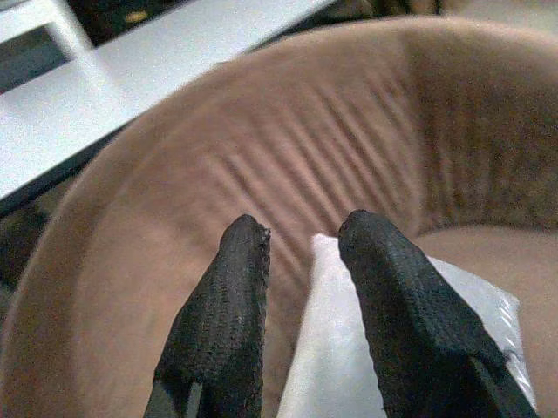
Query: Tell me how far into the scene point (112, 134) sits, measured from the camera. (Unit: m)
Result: About 0.501 m.
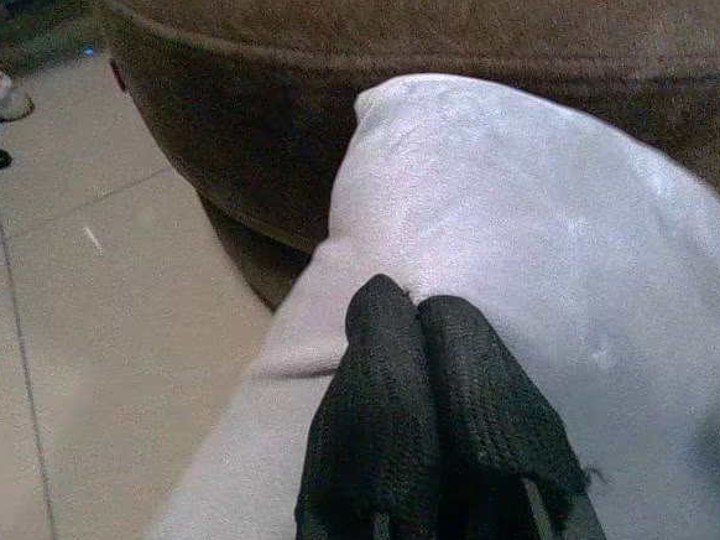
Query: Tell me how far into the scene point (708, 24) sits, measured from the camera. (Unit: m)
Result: About 0.175 m.
